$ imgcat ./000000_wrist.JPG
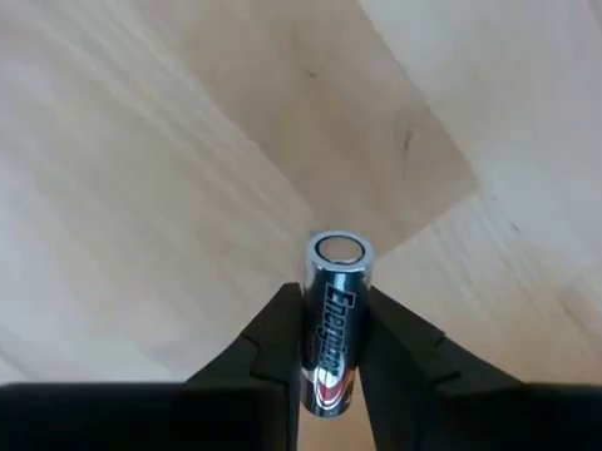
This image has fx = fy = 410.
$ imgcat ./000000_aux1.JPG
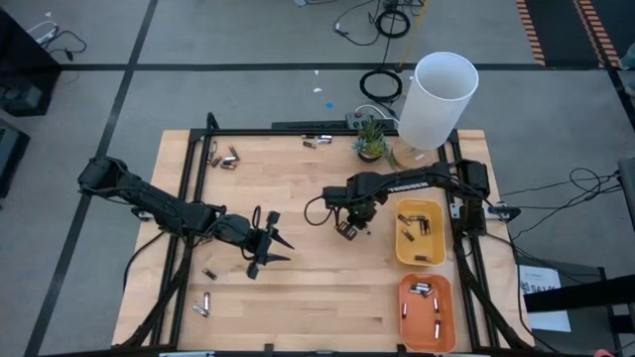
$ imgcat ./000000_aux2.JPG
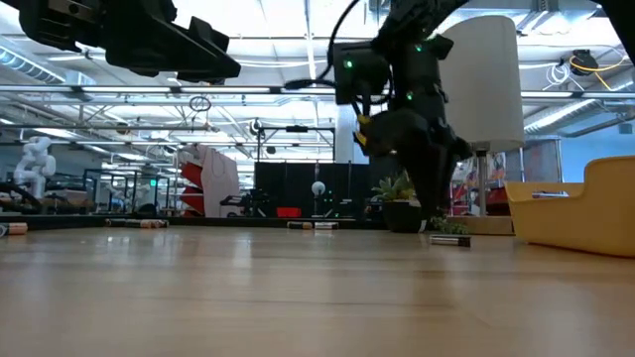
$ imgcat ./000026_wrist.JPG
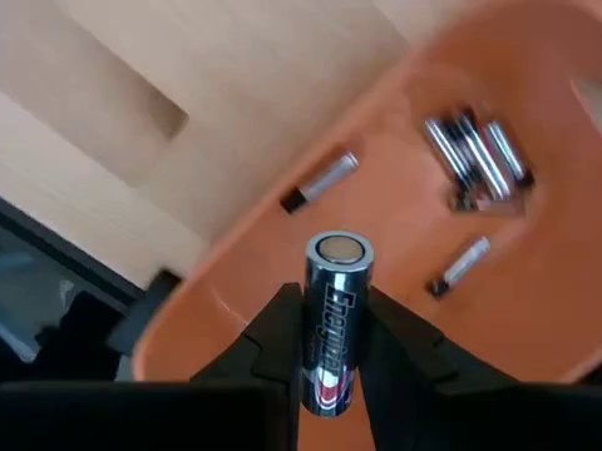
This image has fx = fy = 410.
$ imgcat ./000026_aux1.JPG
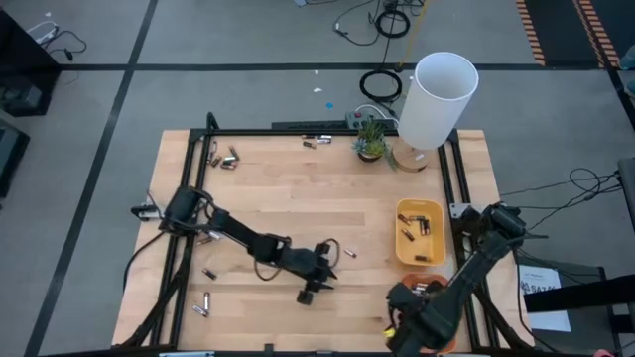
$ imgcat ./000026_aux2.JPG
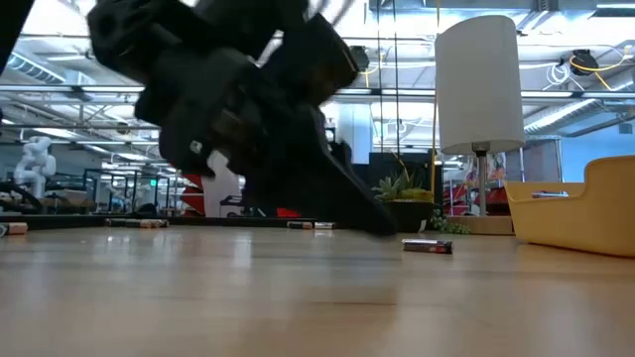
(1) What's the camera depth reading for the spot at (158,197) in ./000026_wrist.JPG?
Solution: Roughly 20.1cm from the viewpoint.
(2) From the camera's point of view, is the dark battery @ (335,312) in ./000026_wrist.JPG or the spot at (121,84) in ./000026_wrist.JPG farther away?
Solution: That would be the spot at (121,84) in ./000026_wrist.JPG.
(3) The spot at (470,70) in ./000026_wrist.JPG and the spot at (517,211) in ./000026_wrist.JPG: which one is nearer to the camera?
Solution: The spot at (470,70) in ./000026_wrist.JPG, by the look of it.
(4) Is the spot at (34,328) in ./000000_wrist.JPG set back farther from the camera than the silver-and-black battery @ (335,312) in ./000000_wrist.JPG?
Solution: yep
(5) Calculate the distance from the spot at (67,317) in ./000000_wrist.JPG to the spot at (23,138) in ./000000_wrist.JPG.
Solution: 7.1cm
